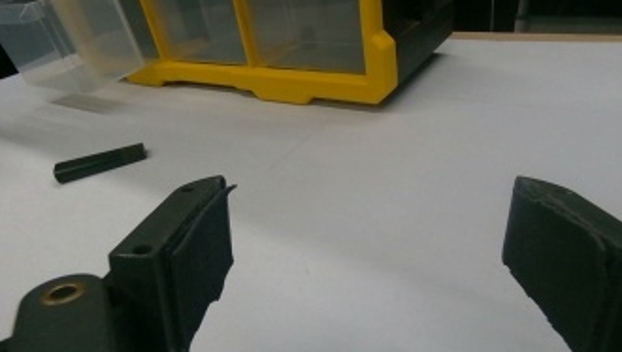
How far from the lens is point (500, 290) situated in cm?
15.6

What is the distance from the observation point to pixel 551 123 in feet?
0.838

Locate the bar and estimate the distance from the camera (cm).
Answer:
(100, 162), 29.7 cm

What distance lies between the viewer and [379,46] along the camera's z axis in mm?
276

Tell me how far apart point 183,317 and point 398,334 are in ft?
0.320

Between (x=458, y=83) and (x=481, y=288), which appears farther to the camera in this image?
(x=458, y=83)

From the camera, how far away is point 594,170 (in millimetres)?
209

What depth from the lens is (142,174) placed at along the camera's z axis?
286mm

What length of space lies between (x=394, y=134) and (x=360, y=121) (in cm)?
3.3

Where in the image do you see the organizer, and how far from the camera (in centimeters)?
(313, 31), 31.2 centimeters

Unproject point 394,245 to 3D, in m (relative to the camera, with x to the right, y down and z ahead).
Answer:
(0.039, 0.032, 0.187)

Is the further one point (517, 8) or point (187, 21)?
point (517, 8)

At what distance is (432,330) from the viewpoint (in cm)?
14.6

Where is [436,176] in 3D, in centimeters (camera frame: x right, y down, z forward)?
(7.1, 0.0, 22.8)

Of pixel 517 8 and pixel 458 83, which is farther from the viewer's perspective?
pixel 517 8

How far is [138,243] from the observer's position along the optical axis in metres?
0.071

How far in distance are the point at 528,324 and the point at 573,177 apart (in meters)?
0.103

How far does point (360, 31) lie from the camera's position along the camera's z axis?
0.287m

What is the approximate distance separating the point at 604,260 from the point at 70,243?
0.806ft
